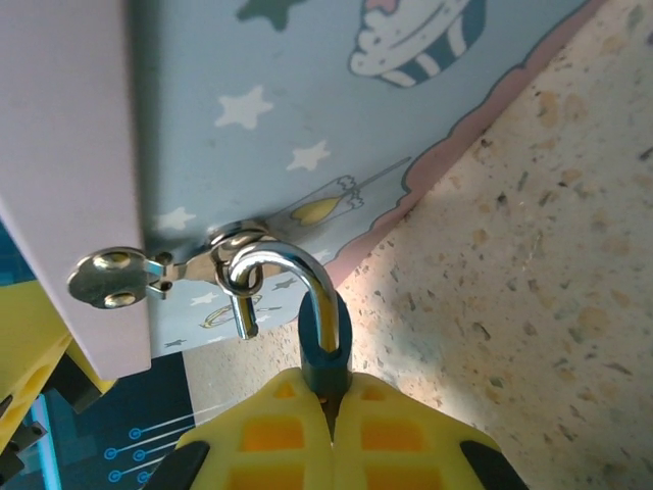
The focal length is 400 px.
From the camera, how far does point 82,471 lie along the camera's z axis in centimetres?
61.1

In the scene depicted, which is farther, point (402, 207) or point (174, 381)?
point (174, 381)

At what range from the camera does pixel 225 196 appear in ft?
0.23

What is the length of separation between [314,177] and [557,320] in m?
0.05

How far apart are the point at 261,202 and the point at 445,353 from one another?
0.05 m

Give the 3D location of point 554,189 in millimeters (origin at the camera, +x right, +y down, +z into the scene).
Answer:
(36, -10, 64)

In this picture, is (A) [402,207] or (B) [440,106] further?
(A) [402,207]

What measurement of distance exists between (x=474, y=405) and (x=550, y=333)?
2.8cm

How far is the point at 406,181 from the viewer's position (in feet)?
0.28

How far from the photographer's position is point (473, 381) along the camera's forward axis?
0.282 feet

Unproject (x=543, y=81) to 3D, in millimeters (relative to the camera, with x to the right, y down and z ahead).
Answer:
(34, -27, 62)

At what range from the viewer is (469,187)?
0.258 ft

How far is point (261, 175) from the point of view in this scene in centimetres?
7.0

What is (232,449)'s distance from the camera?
0.203 ft

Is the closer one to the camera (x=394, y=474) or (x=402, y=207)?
(x=394, y=474)

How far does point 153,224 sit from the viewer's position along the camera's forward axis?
7.1 centimetres

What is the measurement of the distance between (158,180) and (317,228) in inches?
1.59

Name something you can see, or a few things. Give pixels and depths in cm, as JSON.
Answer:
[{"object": "pale blue-grey rectangular tin box", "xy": [306, 102], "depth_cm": 5.8}, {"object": "small dark padlock", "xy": [327, 373], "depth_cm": 8.0}]
